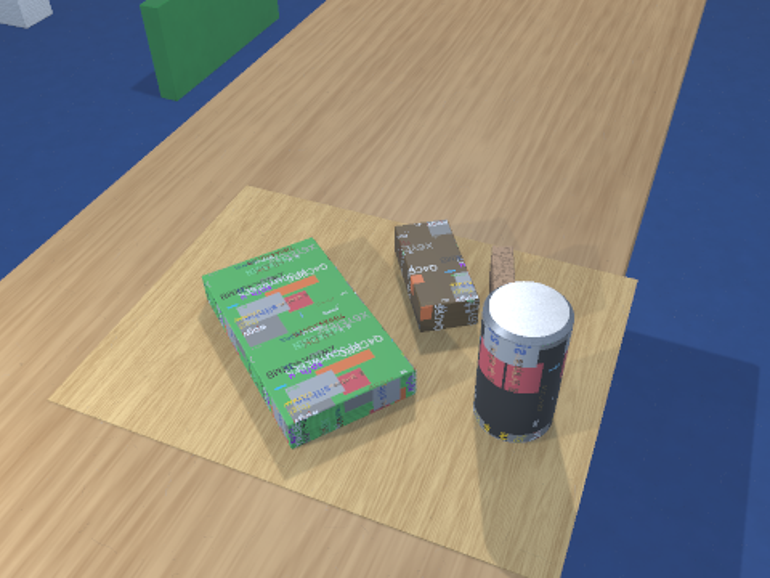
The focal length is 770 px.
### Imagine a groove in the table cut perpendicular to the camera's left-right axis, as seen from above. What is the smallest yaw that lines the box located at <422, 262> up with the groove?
10°

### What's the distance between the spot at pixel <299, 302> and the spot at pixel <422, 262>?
12.5 centimetres

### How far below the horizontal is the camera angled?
43°

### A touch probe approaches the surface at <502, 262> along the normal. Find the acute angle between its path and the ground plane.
89°

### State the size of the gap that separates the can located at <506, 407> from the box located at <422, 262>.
7.2 centimetres

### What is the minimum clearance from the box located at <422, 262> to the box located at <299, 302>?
4.1 centimetres

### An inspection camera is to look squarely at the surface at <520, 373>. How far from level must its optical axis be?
0°

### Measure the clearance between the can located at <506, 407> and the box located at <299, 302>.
5.0 centimetres

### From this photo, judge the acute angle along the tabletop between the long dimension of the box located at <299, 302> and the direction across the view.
61°

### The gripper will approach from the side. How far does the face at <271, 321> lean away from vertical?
90°

